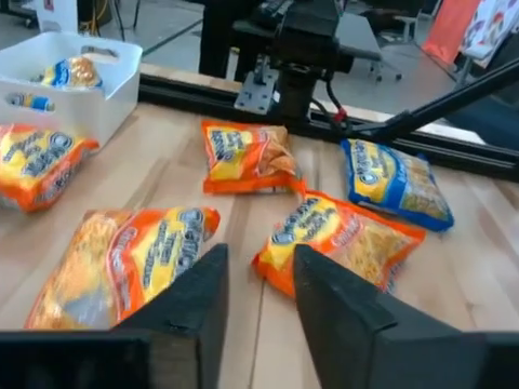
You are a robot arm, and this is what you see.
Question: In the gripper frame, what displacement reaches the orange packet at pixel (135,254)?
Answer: Left by 0.075m, down by 0.062m and forward by 0.113m

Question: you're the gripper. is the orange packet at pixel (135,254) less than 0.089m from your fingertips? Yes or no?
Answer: No

